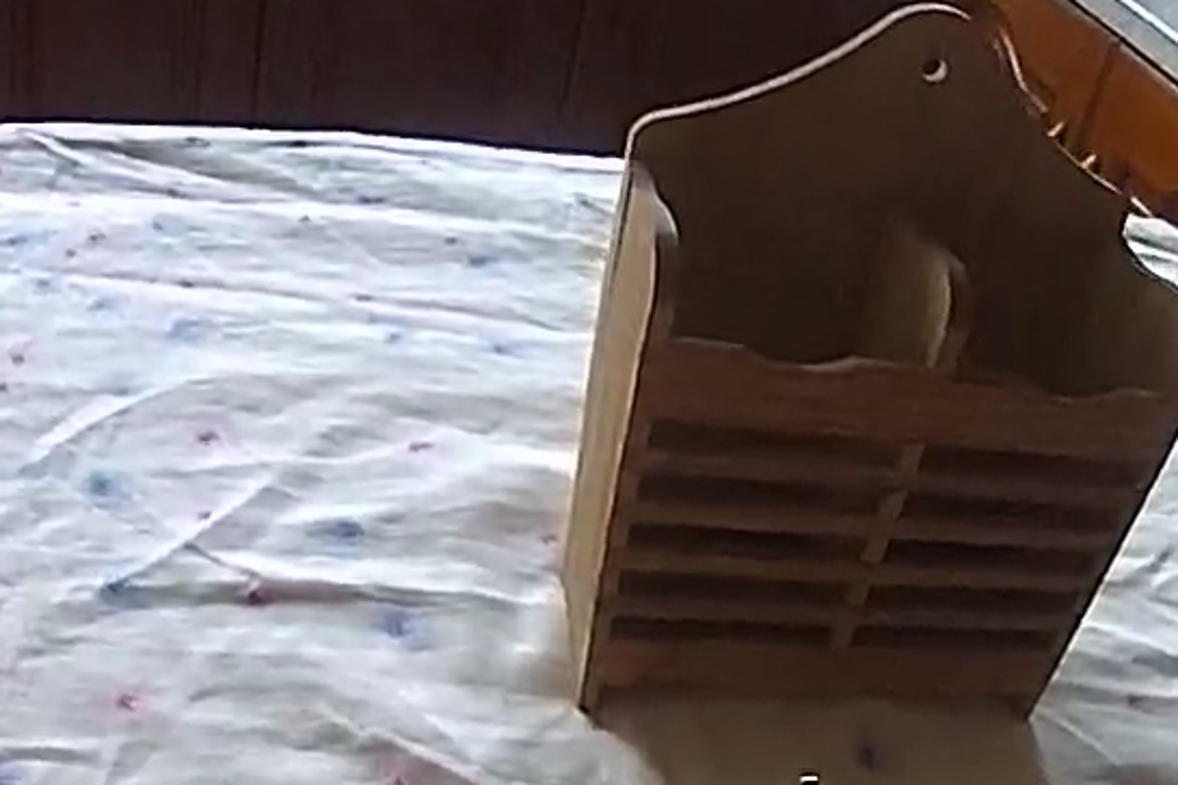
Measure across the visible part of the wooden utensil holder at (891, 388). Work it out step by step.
Real size ≈ 19.0 cm
Edge pixels: (886, 696), (889, 15)
Apparent size = √((889 - 886)² + (696 - 15)²) = 681 px
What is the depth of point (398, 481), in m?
0.416
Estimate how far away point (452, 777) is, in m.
0.329
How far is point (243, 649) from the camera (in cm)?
34.2
